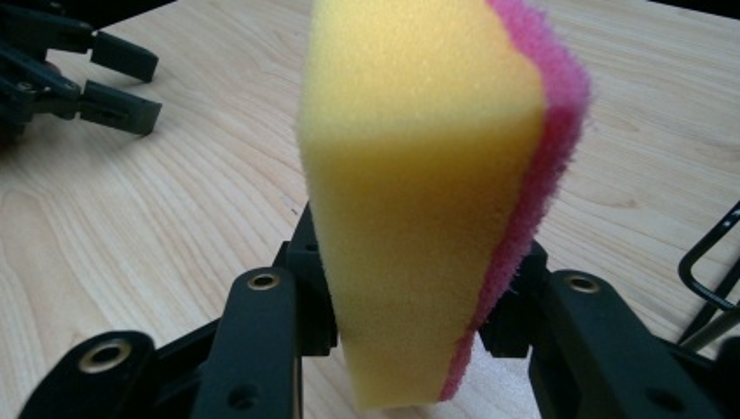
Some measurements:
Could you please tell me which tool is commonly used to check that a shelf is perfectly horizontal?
A spirit level

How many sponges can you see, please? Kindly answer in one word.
One

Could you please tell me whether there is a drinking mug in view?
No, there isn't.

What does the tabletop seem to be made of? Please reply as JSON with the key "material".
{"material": "wood"}

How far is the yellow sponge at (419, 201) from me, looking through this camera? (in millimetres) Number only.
41

